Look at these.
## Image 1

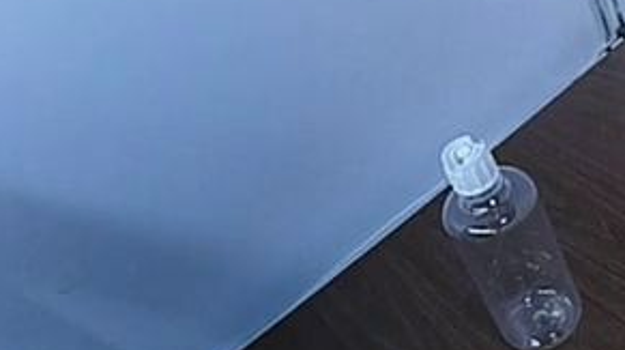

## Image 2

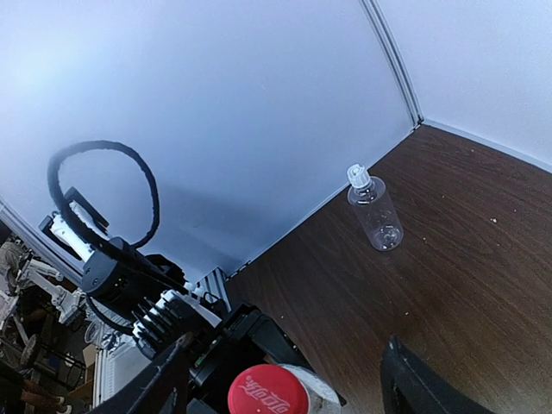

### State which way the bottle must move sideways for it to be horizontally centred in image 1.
left

